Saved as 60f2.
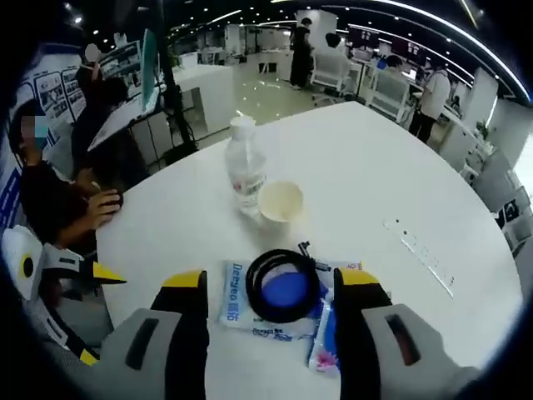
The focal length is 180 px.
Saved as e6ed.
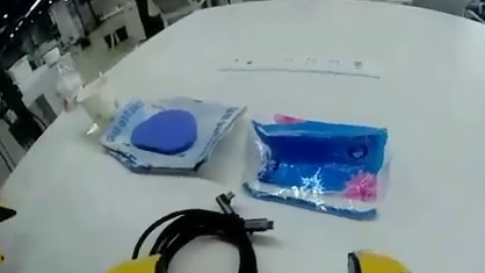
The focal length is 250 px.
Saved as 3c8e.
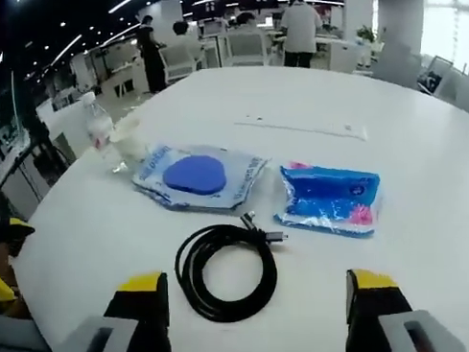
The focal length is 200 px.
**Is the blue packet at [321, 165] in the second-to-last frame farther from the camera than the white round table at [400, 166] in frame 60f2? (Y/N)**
N

